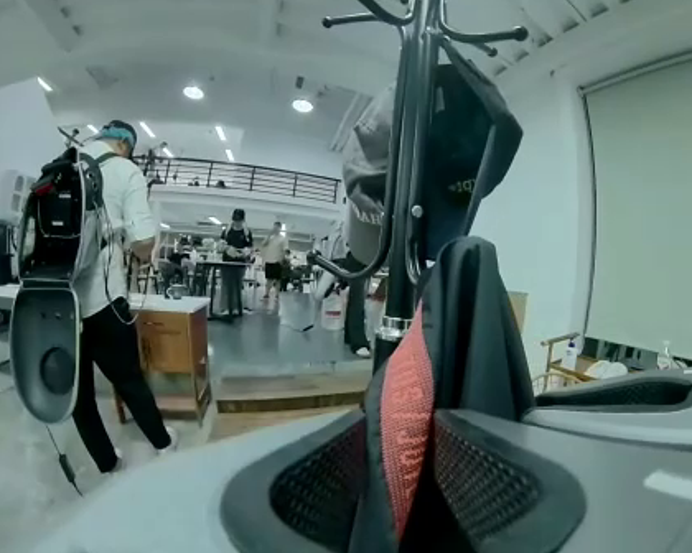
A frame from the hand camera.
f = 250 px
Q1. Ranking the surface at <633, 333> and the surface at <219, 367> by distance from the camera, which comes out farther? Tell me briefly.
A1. It's the surface at <219, 367>.

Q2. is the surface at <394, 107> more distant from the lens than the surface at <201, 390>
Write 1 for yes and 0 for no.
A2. 0

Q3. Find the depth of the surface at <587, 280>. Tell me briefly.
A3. The depth is 1097 mm.

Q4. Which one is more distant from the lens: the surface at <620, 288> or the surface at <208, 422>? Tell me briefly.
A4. Looks like the surface at <208, 422>.

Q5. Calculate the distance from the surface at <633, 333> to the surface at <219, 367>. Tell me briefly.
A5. Close to 2907 mm.

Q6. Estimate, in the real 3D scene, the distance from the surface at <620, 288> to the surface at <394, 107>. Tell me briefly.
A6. About 1694 mm.

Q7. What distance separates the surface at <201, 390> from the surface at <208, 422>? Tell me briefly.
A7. approx 213 mm

